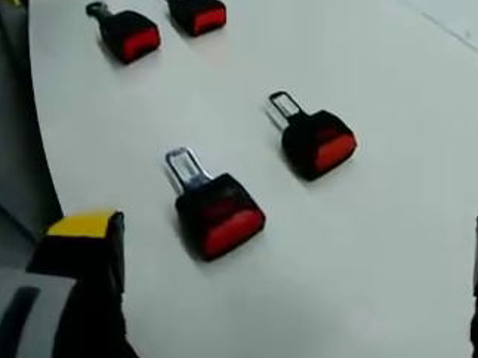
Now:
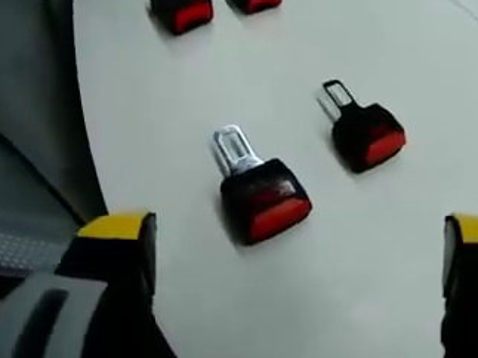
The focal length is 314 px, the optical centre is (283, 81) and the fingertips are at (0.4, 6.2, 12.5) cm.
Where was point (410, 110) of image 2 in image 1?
[361, 113]
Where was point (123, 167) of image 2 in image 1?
[83, 193]
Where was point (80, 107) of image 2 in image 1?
[40, 139]
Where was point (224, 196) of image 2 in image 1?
[179, 213]
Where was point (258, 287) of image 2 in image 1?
[222, 302]
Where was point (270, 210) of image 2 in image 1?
[224, 225]
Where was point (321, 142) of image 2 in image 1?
[272, 153]
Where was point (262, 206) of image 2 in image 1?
[217, 221]
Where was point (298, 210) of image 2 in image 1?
[251, 223]
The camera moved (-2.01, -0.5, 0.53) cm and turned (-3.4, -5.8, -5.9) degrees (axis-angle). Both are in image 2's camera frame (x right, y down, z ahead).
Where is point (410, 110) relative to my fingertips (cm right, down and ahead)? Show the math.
In image 1: (361, 113)
Lens distortion: too large to triangulate
Depth by eye ≈ 29.6 cm
Right of the camera ≈ 12.8 cm
Down from the camera ≈ 2.9 cm
Offset = (right, down, depth) - fingertips = (12.8, 2.9, 29.6) - (0.4, 6.2, 12.5) = (12.4, -3.3, 17.1) cm
Between the fingers? no
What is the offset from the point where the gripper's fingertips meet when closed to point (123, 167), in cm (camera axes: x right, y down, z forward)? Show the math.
In image 1: (83, 193)
Lens distortion: too large to triangulate
Depth by eye ≈ 20.7 cm
Right of the camera ≈ -12.0 cm
Down from the camera ≈ 6.5 cm
Offset = (right, down, depth) - fingertips = (-12.0, 6.5, 20.7) - (0.4, 6.2, 12.5) = (-12.4, 0.3, 8.2) cm
Between the fingers? no
